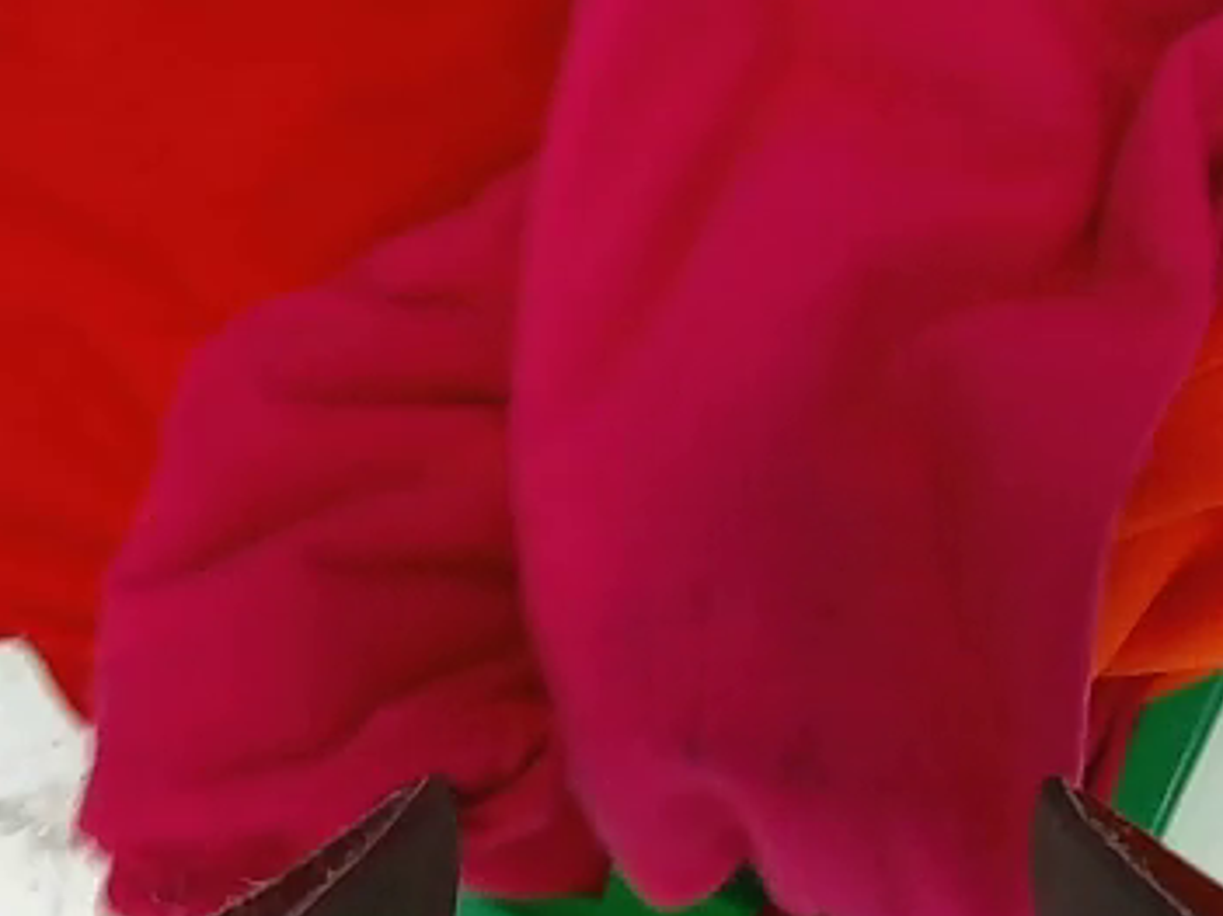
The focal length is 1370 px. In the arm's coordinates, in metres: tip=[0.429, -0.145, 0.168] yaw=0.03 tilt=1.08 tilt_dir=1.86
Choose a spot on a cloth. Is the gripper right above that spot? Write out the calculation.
Cloth: at (85, 71)
Spot straight below the gripper: (808, 821)
Gap right in the picture ≈ -0.132 m
Gap up in the picture ≈ 0.130 m
Picture right, in the arm's axes = (cos(yaw), sin(yaw)) = (cos(0.03), sin(0.03)) = (1.000, 0.030)
Picture up, in the arm's axes = (-sin(yaw), cos(yaw)) = (-0.030, 1.000)
Move = gap right * picture right + gap up * picture up = -0.132 * (1.000, 0.030) + 0.130 * (-0.030, 1.000) = (-0.136, 0.126) m
New position = tip + move = (0.429, -0.145) + (-0.136, 0.126) = (0.293, -0.019) m
Length of the move = sqrt((-0.136)^2 + 0.126^2) = 0.185 m
Lined up (within 0.02 m)? 0.185 >= 0.02, so no
